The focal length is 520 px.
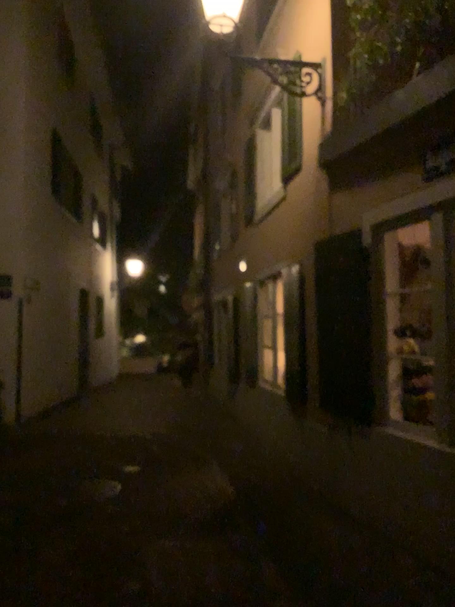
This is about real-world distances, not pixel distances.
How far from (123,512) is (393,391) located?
8.38 feet

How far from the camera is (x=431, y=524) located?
325 centimetres

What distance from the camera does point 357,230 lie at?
4156 mm

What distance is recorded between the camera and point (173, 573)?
3.36 meters

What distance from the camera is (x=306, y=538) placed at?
12.5 ft

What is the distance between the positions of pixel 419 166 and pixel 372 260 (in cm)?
81

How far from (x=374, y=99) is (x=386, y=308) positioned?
1.56m

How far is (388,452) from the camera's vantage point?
368cm

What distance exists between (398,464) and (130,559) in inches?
77.5

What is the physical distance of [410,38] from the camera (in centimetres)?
321

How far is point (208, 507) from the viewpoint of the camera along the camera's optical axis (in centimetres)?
461

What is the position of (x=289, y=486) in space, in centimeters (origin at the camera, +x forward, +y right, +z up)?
(496, 60, -182)

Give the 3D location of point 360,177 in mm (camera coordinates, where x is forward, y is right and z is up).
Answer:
(4086, 1060, 943)

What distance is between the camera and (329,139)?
14.4ft

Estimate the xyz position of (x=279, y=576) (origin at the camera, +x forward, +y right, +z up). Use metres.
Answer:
(3.29, 0.34, -1.78)

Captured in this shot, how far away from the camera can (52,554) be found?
12.1 feet
